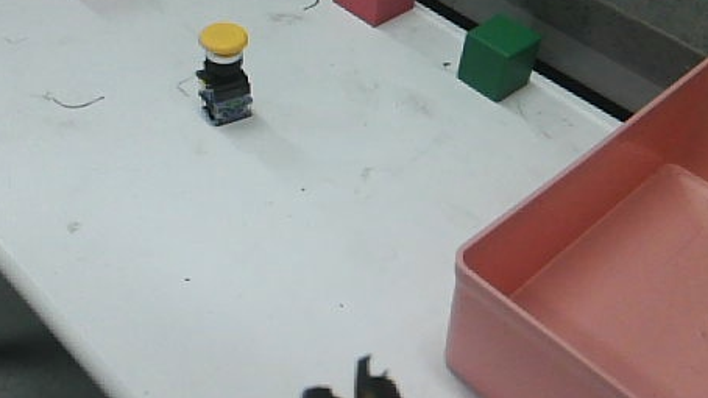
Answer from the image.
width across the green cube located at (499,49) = 6.5 cm
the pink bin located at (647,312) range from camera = 53.5 cm
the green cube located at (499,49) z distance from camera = 65.6 cm
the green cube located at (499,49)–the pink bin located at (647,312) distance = 25.6 cm
